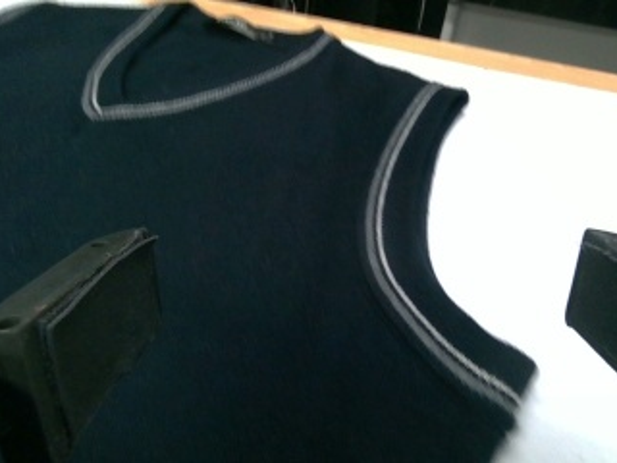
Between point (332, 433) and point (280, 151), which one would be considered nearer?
point (332, 433)

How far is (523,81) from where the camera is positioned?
303 millimetres

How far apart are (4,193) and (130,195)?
5.6 cm

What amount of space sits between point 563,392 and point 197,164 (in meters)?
0.187

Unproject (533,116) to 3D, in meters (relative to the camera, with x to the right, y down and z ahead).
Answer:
(0.147, -0.075, 0.266)

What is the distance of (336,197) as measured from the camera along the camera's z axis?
7.87 inches

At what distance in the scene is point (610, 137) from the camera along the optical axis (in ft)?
0.815

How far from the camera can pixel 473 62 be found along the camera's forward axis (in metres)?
0.367

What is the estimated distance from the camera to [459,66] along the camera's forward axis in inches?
12.64

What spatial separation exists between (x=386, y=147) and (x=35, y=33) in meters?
0.300

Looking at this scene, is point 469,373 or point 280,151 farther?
point 280,151

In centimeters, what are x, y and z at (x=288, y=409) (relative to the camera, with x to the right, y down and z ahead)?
(-0.6, 5.5, 13.0)

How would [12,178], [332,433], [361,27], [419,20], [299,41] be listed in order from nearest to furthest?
[332,433], [12,178], [299,41], [361,27], [419,20]

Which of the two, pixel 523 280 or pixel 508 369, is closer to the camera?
pixel 508 369

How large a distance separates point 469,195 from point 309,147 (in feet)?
0.290

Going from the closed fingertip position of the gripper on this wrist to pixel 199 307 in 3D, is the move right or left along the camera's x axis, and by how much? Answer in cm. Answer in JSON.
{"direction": "left", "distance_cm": 5.4}

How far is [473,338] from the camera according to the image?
0.149m

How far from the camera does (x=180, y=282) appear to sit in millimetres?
164

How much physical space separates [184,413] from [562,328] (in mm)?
138

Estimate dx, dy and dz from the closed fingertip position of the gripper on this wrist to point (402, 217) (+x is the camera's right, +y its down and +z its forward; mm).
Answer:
(29, -13, 80)

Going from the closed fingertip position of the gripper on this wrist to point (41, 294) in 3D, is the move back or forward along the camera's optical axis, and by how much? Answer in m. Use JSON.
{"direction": "back", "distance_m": 0.046}

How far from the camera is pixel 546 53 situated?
135.7cm

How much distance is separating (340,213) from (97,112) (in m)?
0.161

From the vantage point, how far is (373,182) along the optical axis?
0.688ft

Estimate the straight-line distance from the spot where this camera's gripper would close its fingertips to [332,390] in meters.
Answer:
0.051

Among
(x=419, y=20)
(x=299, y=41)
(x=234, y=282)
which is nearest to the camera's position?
(x=234, y=282)

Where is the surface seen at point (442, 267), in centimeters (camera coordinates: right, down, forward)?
(5.7, 1.5, 17.6)
